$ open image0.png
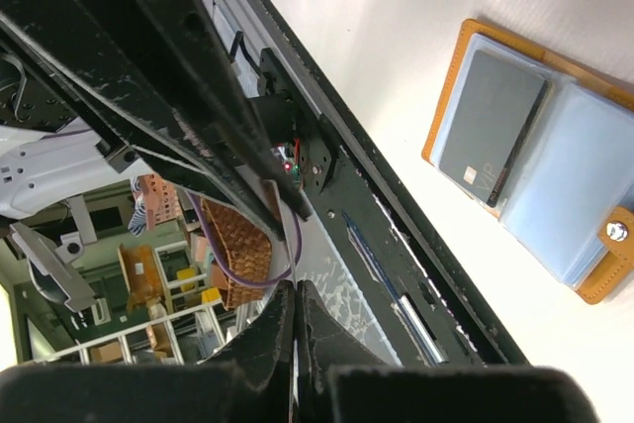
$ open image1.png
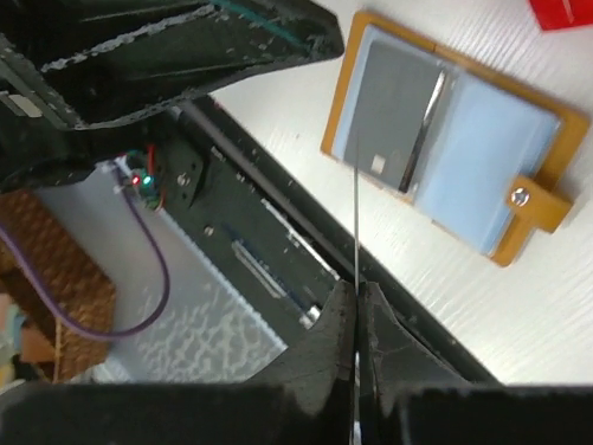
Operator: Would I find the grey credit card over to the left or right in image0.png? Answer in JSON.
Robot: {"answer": "right"}
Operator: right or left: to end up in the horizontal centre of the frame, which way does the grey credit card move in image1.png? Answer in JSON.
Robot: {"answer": "left"}
